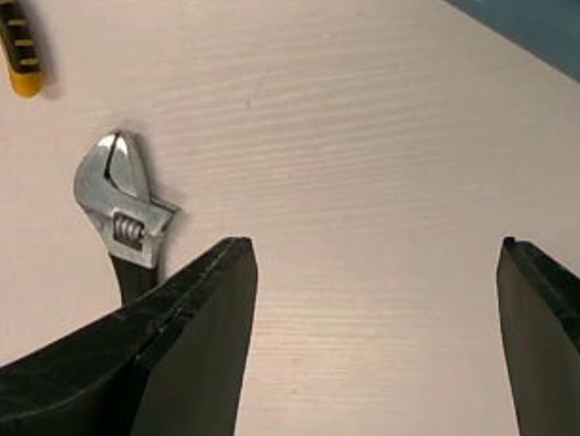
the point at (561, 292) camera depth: 0.107 metres.
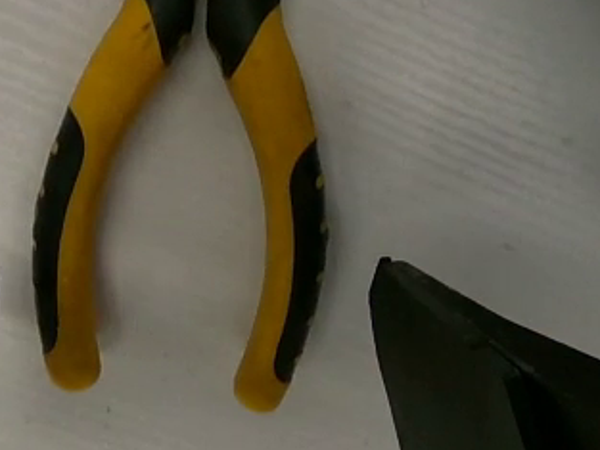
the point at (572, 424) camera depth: 0.078 metres.
